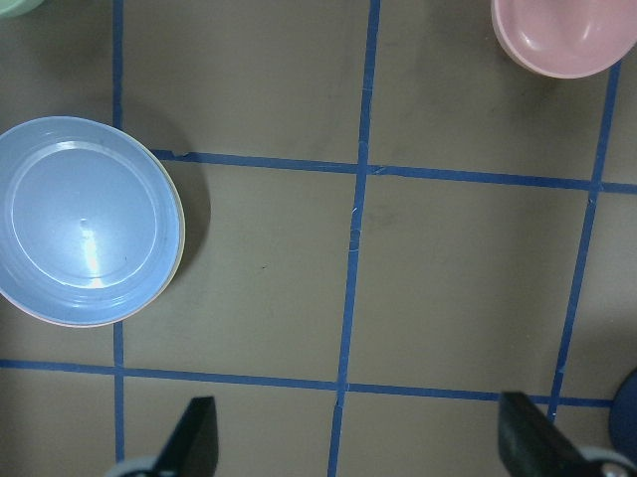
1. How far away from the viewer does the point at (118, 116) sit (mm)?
461
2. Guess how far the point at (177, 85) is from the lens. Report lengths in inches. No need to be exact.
18
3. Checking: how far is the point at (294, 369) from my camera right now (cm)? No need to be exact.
51
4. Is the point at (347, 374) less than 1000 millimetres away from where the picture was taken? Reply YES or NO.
YES
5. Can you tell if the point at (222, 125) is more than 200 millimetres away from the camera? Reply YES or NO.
YES
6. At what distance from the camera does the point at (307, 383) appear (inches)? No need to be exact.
20
